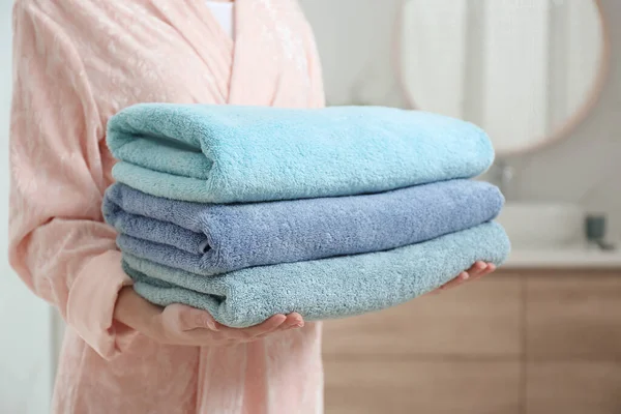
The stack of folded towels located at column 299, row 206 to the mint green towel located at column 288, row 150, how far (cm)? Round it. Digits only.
6
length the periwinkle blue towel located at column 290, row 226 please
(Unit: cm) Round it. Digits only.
38
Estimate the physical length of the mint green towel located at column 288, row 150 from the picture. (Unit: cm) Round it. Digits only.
38
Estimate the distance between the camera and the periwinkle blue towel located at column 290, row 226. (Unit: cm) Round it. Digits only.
109
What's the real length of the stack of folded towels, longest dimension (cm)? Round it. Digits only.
40
